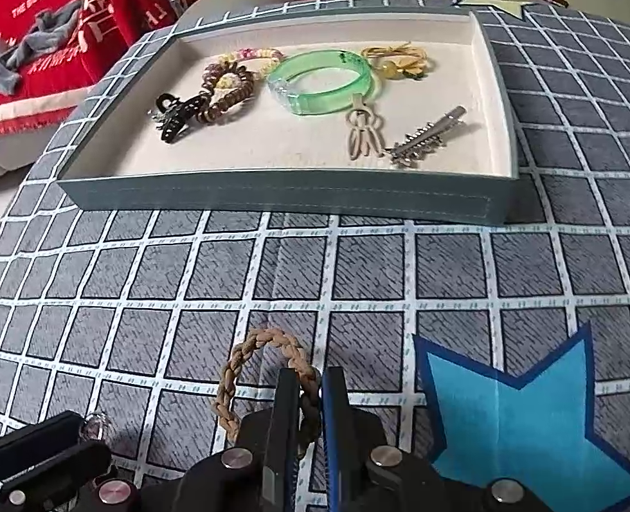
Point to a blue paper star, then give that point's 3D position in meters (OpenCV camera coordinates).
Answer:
(515, 420), at (0.082, 0.065, 0.136)

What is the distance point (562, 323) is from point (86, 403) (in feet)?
0.790

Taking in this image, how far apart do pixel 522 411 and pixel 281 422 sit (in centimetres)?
10.8

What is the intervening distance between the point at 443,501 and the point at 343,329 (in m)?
0.113

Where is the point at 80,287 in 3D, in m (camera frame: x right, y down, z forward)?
(-0.149, 0.018, 0.220)

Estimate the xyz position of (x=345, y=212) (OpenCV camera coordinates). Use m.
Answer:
(0.016, -0.023, 0.207)

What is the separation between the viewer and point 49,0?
1.107m

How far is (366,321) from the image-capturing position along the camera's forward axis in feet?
0.571

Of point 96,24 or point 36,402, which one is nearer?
point 36,402

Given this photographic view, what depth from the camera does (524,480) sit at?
4.79 inches

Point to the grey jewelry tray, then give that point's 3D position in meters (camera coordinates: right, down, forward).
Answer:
(290,199), at (-0.013, -0.030, 0.206)

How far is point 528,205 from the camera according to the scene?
191mm

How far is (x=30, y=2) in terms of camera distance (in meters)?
1.103

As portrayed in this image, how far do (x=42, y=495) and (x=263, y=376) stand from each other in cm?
11.1

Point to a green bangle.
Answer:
(323, 83)

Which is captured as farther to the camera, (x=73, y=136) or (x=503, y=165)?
(x=73, y=136)

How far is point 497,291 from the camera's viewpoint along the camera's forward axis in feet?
0.555

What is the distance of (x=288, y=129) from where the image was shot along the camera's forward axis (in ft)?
0.835

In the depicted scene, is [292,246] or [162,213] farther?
[162,213]

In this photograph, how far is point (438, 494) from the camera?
0.064 meters

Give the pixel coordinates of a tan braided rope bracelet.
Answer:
(252, 357)

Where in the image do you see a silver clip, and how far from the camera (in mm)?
(430, 134), 220 mm
